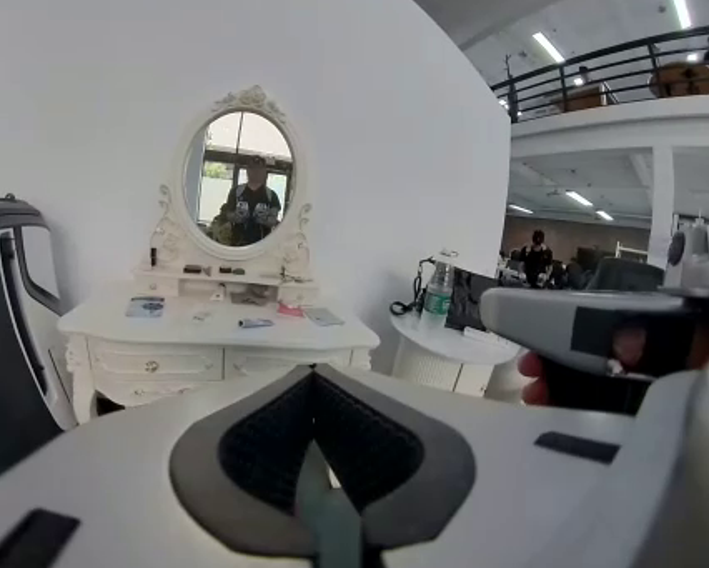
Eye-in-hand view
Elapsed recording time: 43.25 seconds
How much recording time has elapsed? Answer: The elapsed recording time is 43.25 seconds.
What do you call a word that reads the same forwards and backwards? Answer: It is called a palindrome.
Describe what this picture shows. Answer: A gripper faces a cream vanity table with small items and an ornate mirror, beside a small round white table holding a plastic bottle, in a large indoor space with an upper level behind a railing.
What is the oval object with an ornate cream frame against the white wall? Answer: It is a mirror.
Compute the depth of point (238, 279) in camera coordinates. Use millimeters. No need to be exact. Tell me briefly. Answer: The range from the camera to point (238, 279) is 896 mm.
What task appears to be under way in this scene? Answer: Someone seems to be using a gripper device near a dressing table, perhaps to pick up or tidy the small items on it.
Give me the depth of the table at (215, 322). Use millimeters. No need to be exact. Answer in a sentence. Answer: From the lens, the table at (215, 322) is about 703 mm away.
